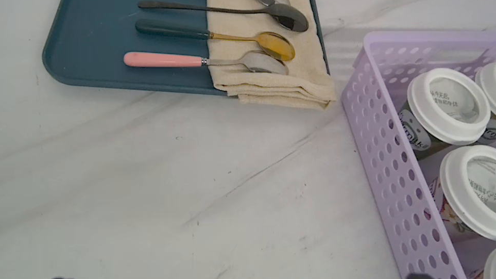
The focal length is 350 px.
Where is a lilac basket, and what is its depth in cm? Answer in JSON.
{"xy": [410, 212], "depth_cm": 28.1}
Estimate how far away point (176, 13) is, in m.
0.423
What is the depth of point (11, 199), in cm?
28.8
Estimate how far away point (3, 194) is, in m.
0.290
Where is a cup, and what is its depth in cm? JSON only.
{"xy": [445, 113], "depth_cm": 29.4}
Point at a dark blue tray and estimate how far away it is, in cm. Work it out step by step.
Location: (91, 36)
Edge pixels: (58, 9), (205, 19)
Apparent size = √((205 − 58)² + (19 − 9)²) = 147 px
True size ≈ 17.0 cm
Distance = focal length × true size / apparent size = 350 × 17.0 / 147 = 40.5 cm
